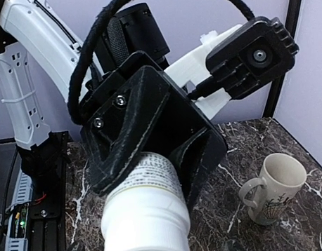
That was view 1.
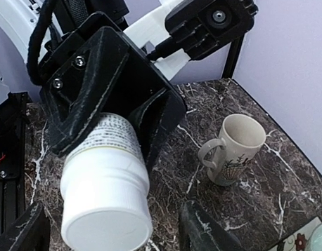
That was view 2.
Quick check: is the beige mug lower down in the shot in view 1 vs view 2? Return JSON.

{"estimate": "yes"}

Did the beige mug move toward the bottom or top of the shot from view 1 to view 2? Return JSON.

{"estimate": "top"}

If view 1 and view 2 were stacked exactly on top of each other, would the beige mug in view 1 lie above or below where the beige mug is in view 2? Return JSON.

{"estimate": "below"}

